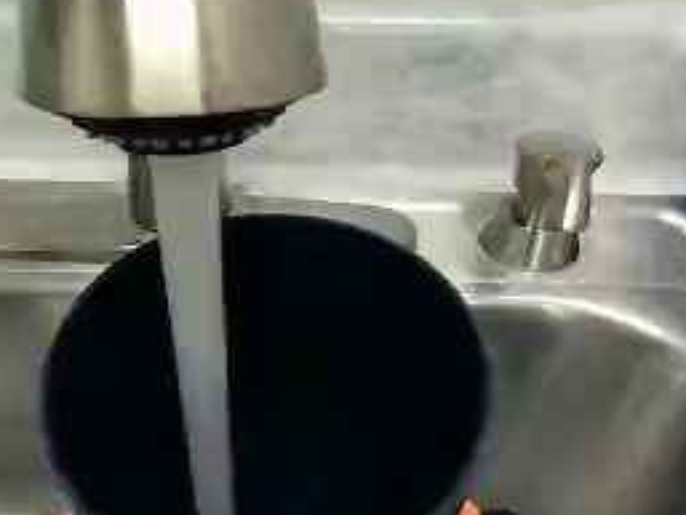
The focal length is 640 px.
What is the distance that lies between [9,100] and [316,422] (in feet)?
1.119

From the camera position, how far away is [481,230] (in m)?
0.394

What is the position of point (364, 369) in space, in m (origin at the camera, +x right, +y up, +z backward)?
(0.005, -0.027, -0.151)

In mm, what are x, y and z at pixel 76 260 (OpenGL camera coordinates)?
(-147, -2, -343)

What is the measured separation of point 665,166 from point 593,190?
0.047 metres

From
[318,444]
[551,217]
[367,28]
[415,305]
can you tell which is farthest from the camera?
[367,28]

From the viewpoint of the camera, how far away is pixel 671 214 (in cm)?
42.2

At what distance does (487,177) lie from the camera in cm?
44.0

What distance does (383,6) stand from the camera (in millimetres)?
408

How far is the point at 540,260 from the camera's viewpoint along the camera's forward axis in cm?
36.5

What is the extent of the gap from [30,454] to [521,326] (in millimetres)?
318

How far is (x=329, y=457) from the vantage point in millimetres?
170

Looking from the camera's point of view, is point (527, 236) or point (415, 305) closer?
point (415, 305)

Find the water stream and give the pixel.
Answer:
(198, 361)

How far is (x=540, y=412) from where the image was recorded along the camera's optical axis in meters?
0.365

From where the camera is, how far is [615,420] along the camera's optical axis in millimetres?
348

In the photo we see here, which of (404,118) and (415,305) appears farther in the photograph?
(404,118)

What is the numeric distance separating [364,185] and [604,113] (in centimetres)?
14.9
